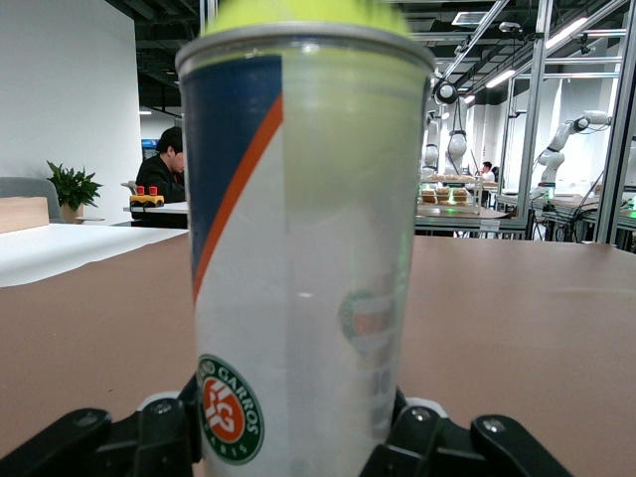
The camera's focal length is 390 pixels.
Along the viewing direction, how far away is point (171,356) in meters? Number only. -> 0.381
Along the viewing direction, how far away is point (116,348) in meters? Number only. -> 0.396
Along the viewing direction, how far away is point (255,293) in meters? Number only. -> 0.089
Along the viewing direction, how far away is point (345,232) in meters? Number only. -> 0.086
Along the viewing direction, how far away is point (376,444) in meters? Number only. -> 0.106
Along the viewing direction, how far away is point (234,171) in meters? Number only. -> 0.085
